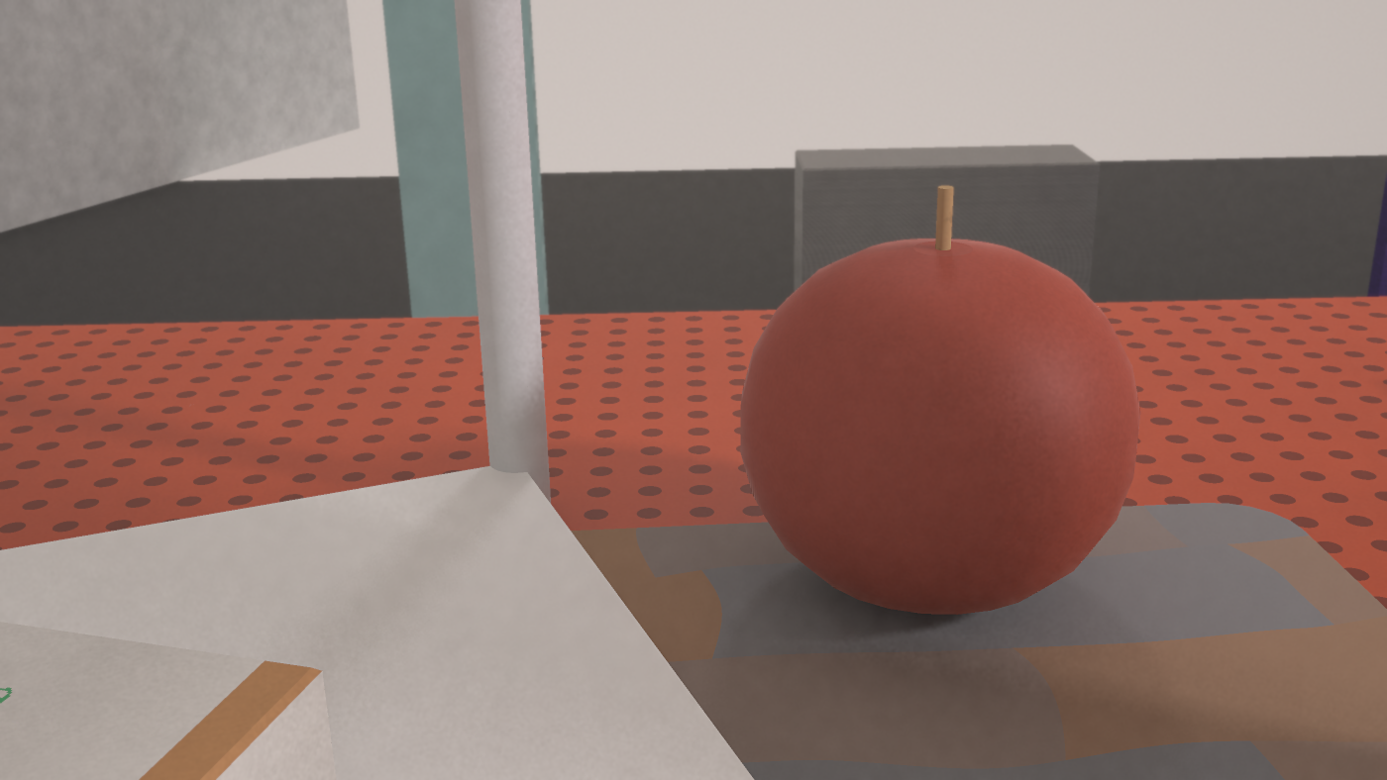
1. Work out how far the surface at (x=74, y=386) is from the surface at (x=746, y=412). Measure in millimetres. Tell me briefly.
Straight line: 208 mm.
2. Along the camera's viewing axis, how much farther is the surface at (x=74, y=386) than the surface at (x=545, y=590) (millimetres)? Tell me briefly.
My estimate is 127 mm.
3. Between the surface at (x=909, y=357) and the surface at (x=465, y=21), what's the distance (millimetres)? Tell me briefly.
Estimated: 101 mm.
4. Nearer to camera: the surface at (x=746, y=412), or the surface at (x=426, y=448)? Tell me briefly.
The nearer one is the surface at (x=746, y=412).
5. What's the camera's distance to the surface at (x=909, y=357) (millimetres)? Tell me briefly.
That's 210 mm.
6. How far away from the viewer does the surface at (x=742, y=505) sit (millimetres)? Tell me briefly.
Roughly 285 mm from the viewpoint.
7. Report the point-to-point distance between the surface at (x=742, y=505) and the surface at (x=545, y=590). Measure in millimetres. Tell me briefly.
My estimate is 65 mm.
